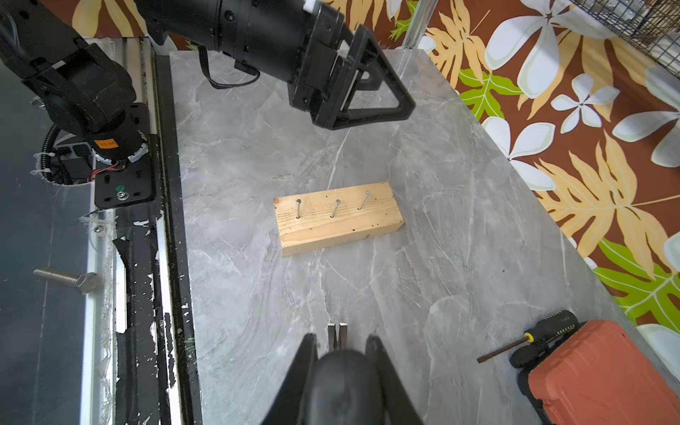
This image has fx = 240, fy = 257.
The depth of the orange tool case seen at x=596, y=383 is 318 millimetres.
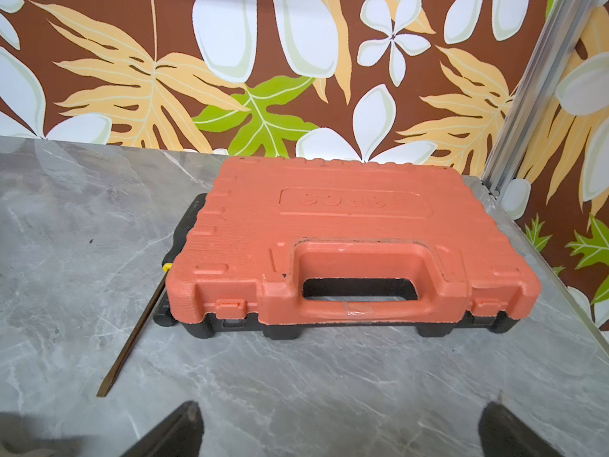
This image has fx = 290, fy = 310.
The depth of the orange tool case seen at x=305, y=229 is 230 millimetres.
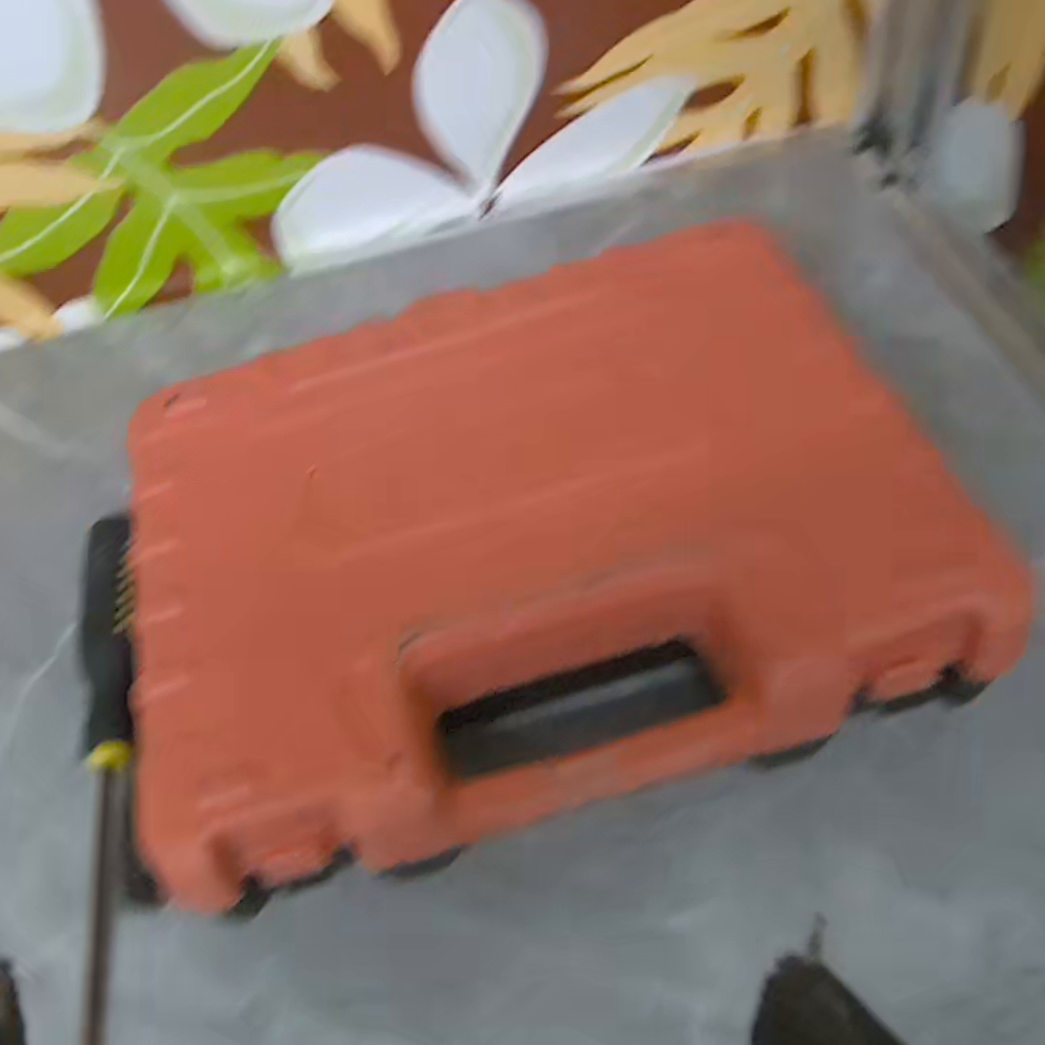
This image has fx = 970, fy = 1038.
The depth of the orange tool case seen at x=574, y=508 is 315 millimetres.
